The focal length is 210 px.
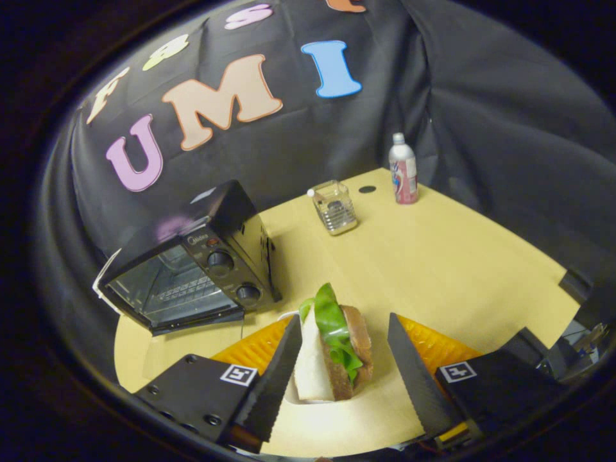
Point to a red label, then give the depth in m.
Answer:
(404, 170), 0.408 m

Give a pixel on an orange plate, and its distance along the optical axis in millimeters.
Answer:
[251, 351], 91 millimeters

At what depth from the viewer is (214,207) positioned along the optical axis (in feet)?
0.841

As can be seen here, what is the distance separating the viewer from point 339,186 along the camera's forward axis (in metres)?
0.434

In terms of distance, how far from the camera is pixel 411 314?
230 mm

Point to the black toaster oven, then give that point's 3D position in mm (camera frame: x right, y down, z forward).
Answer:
(201, 263), at (-136, 44, 240)

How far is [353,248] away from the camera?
385mm

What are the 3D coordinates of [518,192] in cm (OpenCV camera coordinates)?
(72.1, -17.6, 44.6)

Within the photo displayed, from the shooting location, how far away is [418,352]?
76 mm

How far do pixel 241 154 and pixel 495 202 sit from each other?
956 mm

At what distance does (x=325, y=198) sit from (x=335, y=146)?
368 mm

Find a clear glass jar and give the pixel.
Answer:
(335, 206)

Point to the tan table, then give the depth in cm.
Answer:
(446, 256), 28.8 cm

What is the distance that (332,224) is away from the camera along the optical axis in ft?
1.409

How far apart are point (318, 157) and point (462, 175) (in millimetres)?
592

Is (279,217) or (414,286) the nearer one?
(414,286)

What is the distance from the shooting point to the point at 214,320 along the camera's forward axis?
0.291m

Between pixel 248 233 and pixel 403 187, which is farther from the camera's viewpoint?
pixel 403 187

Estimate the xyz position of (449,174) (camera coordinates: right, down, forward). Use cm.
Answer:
(58.9, -28.9, 72.2)

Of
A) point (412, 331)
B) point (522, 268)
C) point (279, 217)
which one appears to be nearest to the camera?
point (412, 331)

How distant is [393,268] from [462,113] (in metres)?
0.741

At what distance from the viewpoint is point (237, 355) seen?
86mm
